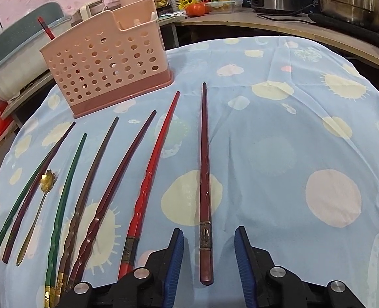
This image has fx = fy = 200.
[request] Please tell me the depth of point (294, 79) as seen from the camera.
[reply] 23.6 cm
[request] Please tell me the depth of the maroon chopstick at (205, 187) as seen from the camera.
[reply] 15.1 cm
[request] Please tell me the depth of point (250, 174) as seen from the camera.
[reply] 15.0 cm
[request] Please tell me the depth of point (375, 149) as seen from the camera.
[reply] 13.2 cm
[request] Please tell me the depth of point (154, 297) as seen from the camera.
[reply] 6.1 cm
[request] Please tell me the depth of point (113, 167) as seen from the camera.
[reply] 19.5 cm
